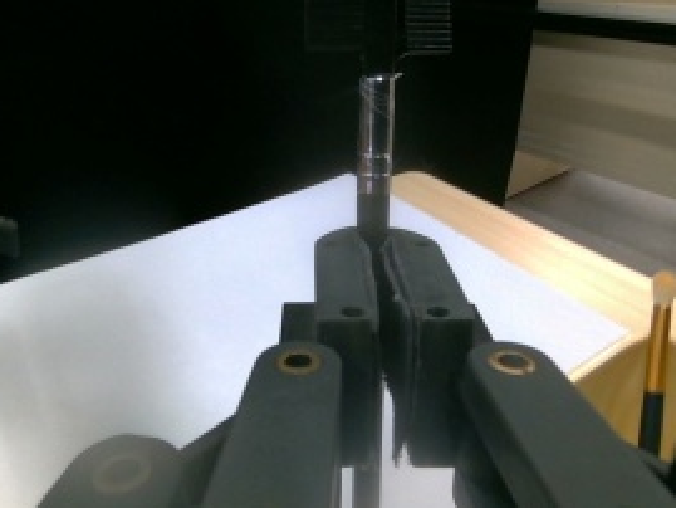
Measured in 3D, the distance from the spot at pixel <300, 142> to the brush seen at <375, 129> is 114.1 centimetres.
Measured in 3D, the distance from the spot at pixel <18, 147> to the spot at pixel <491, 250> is 78.4 centimetres.
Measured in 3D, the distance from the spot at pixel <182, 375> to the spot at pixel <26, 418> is 10.5 centimetres.
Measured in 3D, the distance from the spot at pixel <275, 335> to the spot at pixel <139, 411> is 10.9 centimetres.
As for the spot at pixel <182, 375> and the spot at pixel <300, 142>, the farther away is the spot at pixel <300, 142>.
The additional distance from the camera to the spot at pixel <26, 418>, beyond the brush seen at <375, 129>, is 27.9 centimetres.
